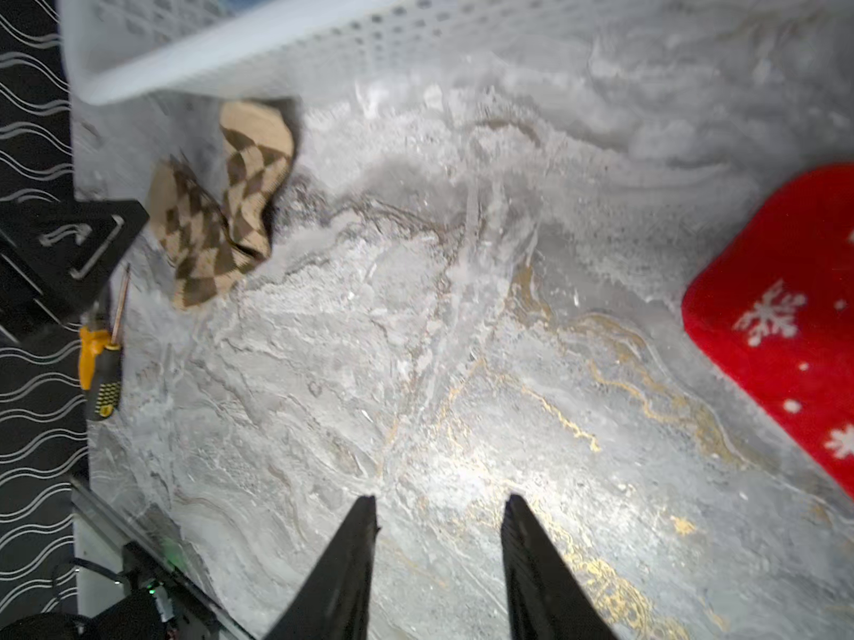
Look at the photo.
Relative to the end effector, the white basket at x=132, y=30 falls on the left.
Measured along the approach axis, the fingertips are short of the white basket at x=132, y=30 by 208 millimeters.
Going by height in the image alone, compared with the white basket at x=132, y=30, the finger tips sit lower.
